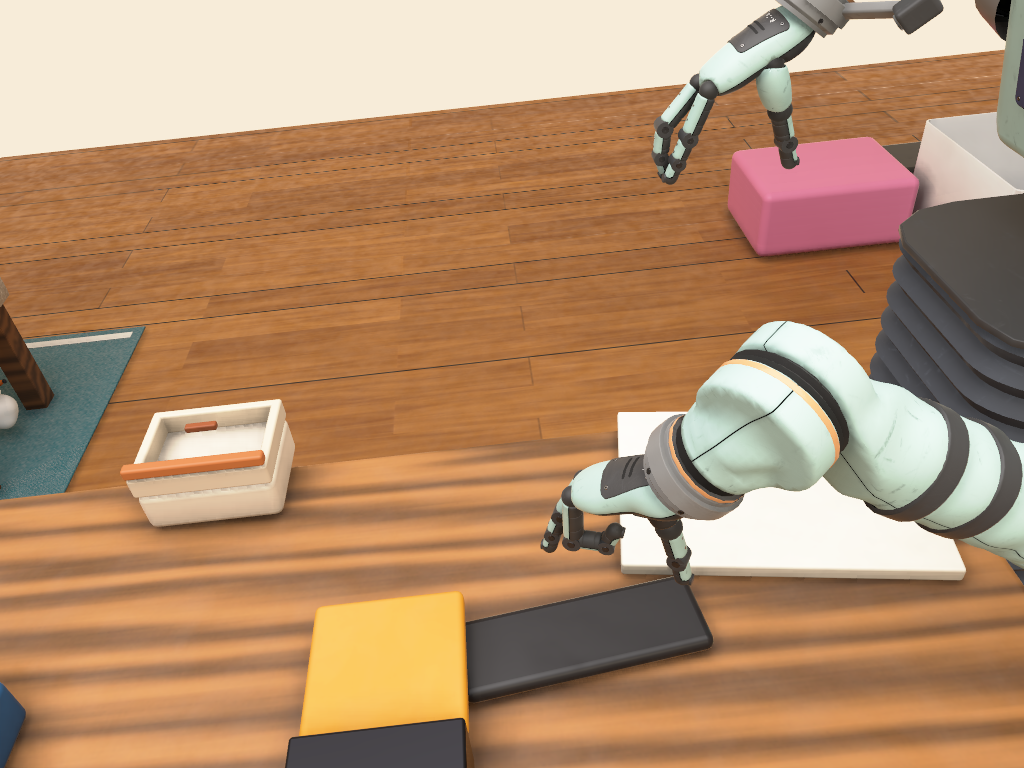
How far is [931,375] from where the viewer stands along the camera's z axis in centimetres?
91.6

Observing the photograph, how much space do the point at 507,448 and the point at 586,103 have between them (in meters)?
3.215

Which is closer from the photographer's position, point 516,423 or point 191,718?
point 191,718

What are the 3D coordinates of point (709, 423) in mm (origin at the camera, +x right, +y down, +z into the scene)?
(108, 22, 440)

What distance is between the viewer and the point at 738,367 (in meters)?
0.418

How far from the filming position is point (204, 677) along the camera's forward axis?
2.145 ft

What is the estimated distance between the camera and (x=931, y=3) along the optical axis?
52.0 centimetres

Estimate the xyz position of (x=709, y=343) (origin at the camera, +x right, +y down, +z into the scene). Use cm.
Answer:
(54.6, -11.2, 223.3)

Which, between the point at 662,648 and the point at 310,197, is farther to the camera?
the point at 310,197

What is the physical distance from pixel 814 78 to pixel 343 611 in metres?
3.810

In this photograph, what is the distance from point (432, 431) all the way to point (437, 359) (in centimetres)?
30.2

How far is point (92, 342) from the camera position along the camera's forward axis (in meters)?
2.472

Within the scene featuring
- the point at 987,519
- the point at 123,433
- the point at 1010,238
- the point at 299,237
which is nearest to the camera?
the point at 987,519

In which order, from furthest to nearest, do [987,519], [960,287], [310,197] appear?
[310,197] → [960,287] → [987,519]

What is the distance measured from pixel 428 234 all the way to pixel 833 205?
133.5cm

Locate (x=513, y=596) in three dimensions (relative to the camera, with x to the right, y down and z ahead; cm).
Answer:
(0.1, 18.2, 69.1)

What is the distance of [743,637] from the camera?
64.3cm

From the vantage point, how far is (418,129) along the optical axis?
11.948ft

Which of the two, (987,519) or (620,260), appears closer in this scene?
(987,519)

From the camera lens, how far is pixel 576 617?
2.140 ft

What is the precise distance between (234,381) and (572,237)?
1.206 metres

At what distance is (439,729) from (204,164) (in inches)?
136.28

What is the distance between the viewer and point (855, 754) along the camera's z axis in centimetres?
56.5
